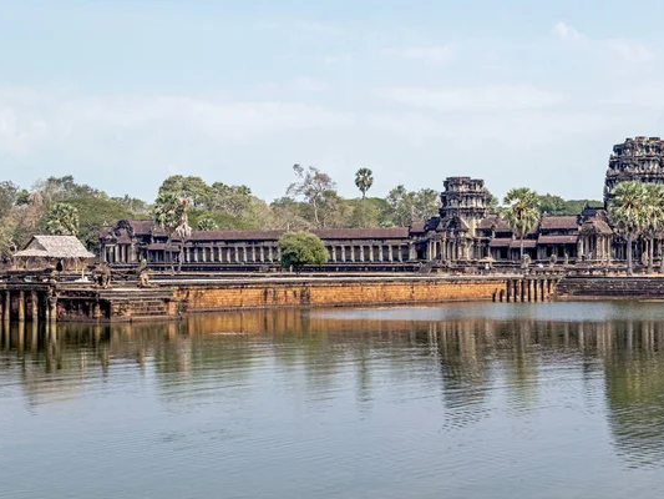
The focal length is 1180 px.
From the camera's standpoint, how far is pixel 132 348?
60.8 meters

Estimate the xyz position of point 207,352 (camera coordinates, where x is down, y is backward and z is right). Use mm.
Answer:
(5151, -59071, -6243)

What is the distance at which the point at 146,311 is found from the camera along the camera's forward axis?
3010 inches

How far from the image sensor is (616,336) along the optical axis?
72.3 m

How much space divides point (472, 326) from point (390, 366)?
2630cm

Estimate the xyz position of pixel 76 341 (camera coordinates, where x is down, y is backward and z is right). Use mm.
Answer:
(5004, -64386, -13956)

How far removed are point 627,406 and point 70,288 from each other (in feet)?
143

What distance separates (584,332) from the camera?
7475 cm

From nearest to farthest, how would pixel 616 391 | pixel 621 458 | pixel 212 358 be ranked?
pixel 621 458 < pixel 616 391 < pixel 212 358

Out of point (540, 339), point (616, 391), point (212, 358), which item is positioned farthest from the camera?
point (540, 339)

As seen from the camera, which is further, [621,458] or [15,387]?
[15,387]

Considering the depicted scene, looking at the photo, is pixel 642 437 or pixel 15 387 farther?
pixel 15 387

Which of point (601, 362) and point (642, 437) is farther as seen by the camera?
point (601, 362)

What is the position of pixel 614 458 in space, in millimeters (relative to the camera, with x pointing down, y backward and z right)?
(6006, -33968, 8139)

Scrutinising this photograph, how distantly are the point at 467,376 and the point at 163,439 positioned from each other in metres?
18.1

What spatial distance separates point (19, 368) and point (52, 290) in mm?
23131

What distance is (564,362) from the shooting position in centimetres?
5682

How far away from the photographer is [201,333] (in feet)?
228

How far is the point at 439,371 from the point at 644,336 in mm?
24419

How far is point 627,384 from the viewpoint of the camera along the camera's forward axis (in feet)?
160

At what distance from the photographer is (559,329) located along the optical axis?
7712 centimetres

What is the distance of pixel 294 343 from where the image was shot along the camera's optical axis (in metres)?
64.4

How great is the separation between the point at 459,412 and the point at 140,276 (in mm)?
42172
